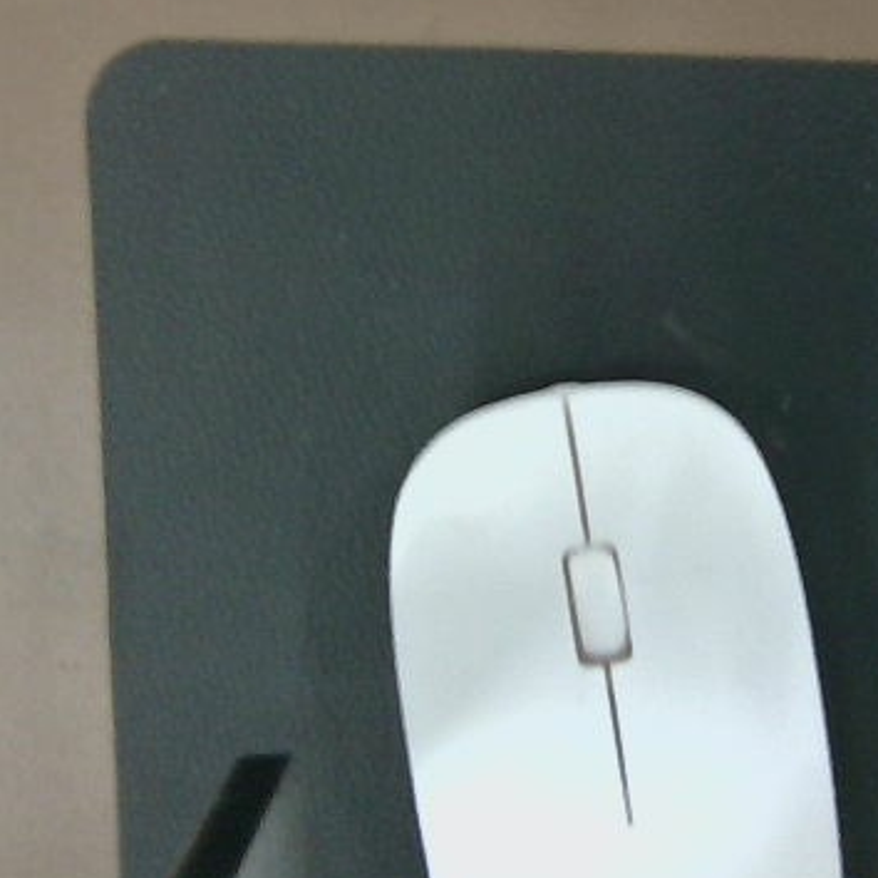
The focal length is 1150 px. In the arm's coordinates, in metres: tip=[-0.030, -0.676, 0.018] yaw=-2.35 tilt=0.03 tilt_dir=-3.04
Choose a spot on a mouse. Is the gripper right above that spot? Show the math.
Mouse: pixel (603, 658)
Where the gripper would land: (645, 780)
Gap right in the picture ≈ -0.006 m
Gap up in the picture ≈ 0.018 m
Picture right, in the arm's axes = (cos(yaw), sin(yaw)) = (cos(-2.35), sin(-2.35)) = (-0.703, -0.711)
Picture up, in the arm's axes = (-sin(yaw), cos(yaw)) = (0.711, -0.703)
Move = gap right * picture right + gap up * picture up = -0.006 * (-0.703, -0.711) + 0.018 * (0.711, -0.703) = (0.017, -0.008) m
Target = tip + move = (-0.030, -0.676) + (0.017, -0.008) = (-0.013, -0.684) m
Length of the move = sqrt(0.017^2 + (-0.008)^2) = 0.019 m
Lined up (within 0.02 m)? 0.019 < 0.02, so yes
